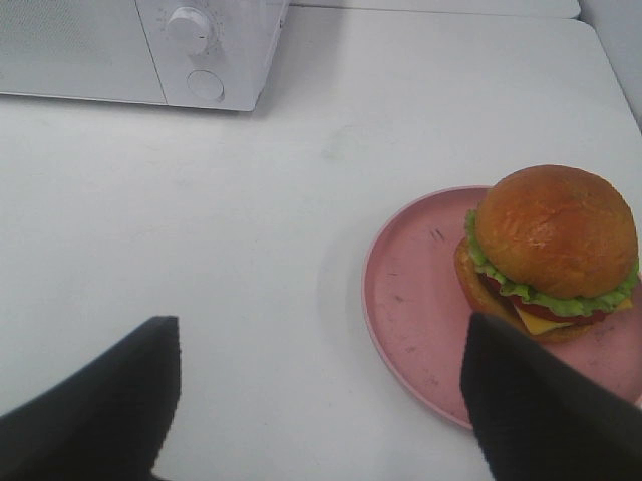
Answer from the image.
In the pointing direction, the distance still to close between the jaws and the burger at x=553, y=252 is 160mm.
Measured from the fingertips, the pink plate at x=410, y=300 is 273mm away.
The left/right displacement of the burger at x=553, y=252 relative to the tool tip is 136mm to the right.
